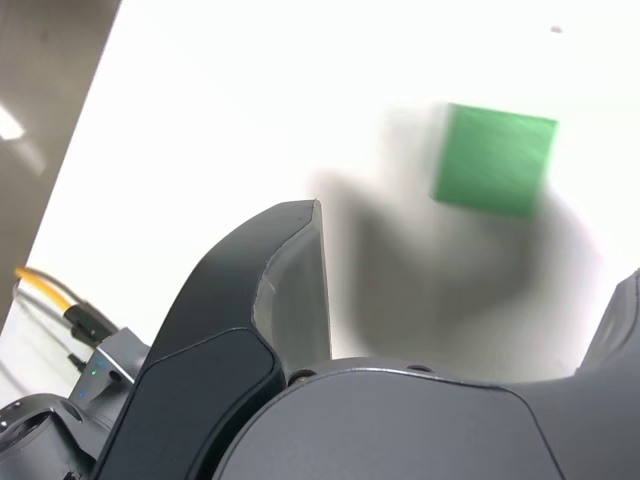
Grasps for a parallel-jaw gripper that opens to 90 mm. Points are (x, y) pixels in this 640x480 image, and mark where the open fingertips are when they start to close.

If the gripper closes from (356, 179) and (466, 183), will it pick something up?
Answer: No

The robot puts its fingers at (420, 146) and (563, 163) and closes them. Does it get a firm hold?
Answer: Yes

